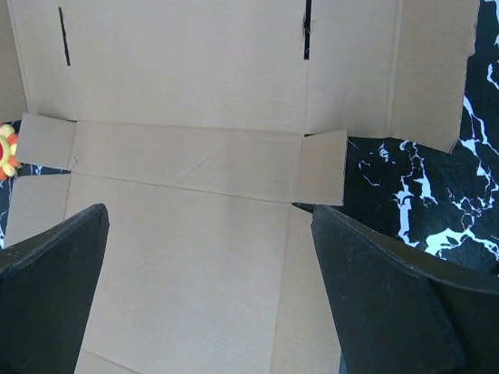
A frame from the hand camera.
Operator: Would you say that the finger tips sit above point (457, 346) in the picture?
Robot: yes
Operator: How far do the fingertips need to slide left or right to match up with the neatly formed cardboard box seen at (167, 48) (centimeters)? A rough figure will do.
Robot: left: 4cm
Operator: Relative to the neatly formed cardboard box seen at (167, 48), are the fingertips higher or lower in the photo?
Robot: lower
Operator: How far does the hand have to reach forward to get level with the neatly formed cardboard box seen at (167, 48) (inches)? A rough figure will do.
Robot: 9in
